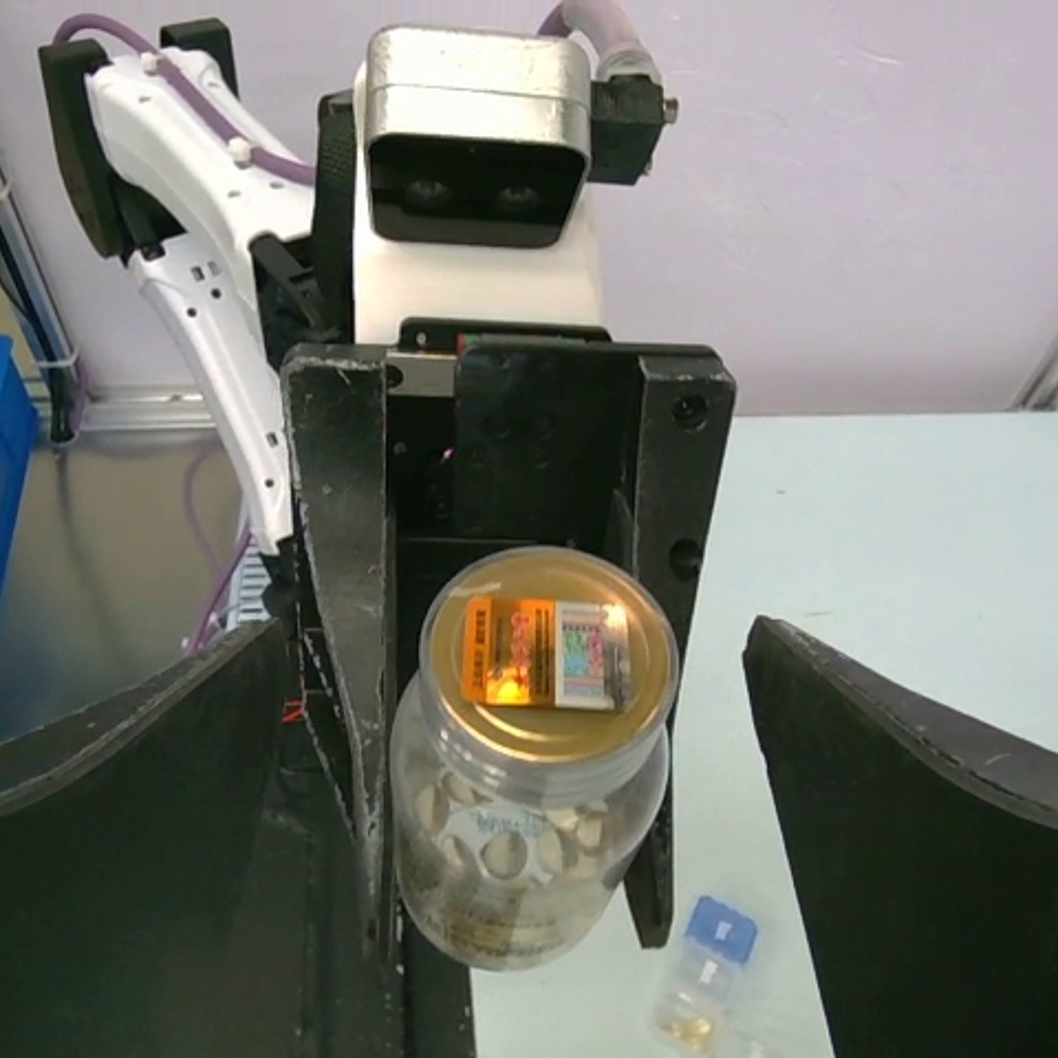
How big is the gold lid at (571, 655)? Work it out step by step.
Real span: about 4.0 cm
Opposite edges: (424, 655), (675, 655)
Span in pixels = 675 - 424 = 251 px
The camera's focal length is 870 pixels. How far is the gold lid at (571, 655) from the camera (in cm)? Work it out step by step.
Depth = focal length * real span / span in pixels = 870 * 4.0 / 251 = 13.9 cm
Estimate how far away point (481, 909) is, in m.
0.16
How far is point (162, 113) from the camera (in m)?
0.40
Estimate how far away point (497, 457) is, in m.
0.21
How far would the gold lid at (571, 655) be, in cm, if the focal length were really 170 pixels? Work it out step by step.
Depth = focal length * real span / span in pixels = 170 * 4.0 / 251 = 2.7 cm
